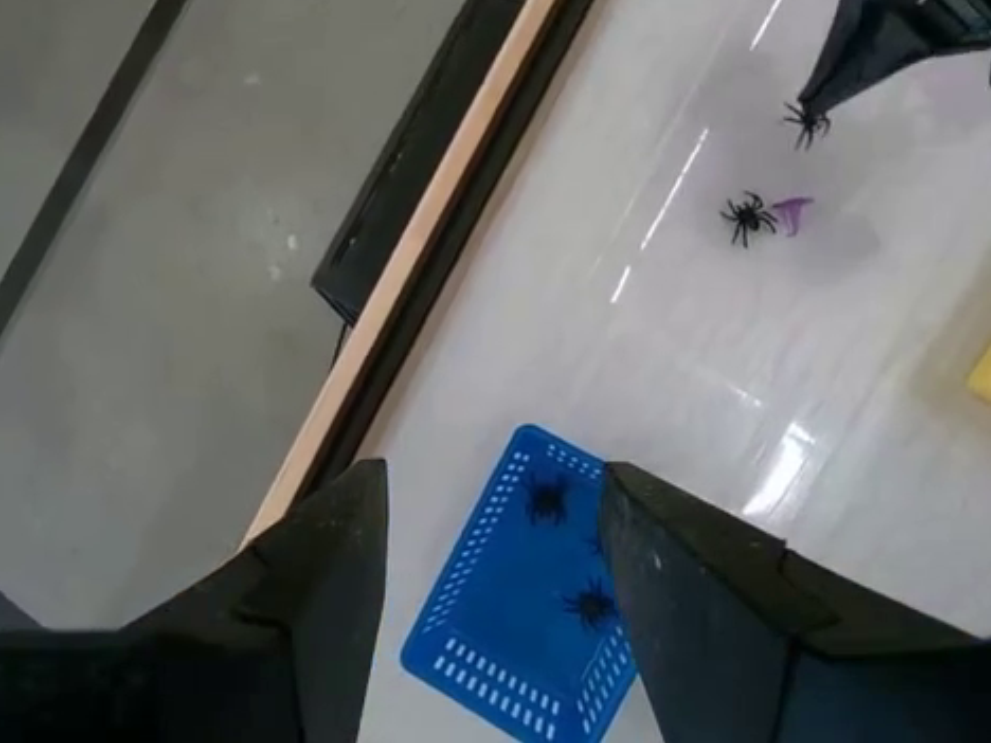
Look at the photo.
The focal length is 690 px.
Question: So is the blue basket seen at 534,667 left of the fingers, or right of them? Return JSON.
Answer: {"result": "right"}

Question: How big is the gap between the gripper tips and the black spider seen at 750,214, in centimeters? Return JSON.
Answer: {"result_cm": 37.8}

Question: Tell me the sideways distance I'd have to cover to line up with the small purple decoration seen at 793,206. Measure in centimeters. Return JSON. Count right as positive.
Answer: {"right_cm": 20.7}

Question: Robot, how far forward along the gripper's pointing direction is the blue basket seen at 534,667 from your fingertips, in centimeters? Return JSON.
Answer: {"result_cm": 23.1}

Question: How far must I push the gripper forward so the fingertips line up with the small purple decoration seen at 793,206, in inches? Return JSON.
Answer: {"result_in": 12.9}

